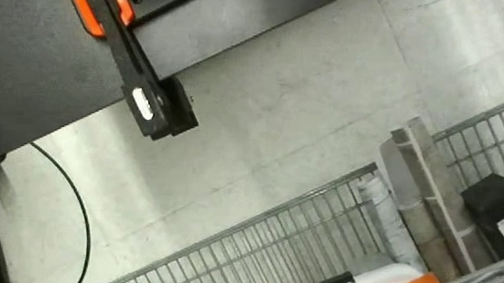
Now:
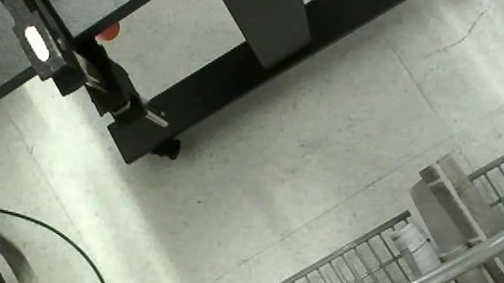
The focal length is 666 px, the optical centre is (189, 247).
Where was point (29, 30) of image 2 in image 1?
[136, 91]
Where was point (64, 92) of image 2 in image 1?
[154, 137]
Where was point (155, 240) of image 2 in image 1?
[132, 163]
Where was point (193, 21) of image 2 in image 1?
out of view
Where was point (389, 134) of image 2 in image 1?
[363, 83]
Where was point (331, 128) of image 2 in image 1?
[310, 71]
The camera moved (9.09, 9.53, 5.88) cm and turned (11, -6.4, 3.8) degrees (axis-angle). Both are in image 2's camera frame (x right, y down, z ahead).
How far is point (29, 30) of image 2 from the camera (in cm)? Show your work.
In image 1: (136, 91)
Lens distortion: small
Without the rotation = (136, 91) rotated by (-11, 6.4, -3.8) degrees = (205, 223)
Disparity in y = 223 - 30 = 193 px
Pixels from centre = 223 - 247 = -24 px
Depth = (focal length * move down - pixels from centre * move ahead) / disparity = (666 * 9.53 - (-24) * 5.88) / 193 = (6346.98 - (-141.12)) / 193 = 6488.1 / 193 = 33.6 cm
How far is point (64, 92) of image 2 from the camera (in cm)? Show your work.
In image 1: (154, 137)
Lens distortion: small
Without the rotation = (154, 137) rotated by (-11, 6.4, -3.8) degrees = (226, 266)
Disparity in y = 266 - 92 = 174 px
Pixels from centre = 266 - 247 = 19 px
Depth = (focal length * move down - pixels from centre * move ahead) / disparity = (666 * 9.53 - 19 * 5.88) / 174 = (6346.98 - 111.72) / 174 = 6235.26 / 174 = 35.8 cm
